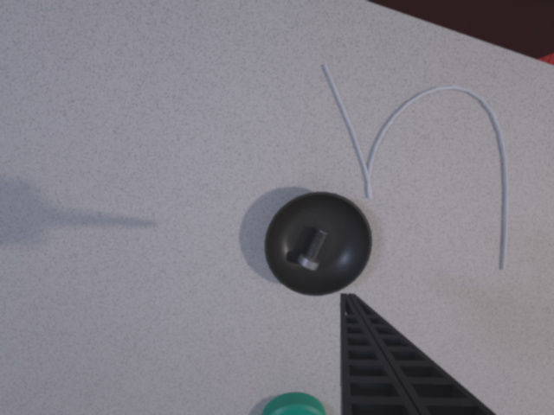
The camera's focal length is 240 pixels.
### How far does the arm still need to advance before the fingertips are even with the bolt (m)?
0.124

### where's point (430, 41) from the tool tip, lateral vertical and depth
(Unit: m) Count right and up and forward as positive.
0.118, 0.205, 0.148

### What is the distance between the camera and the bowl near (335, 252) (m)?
0.279

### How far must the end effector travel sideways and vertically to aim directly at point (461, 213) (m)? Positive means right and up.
0.176, 0.022

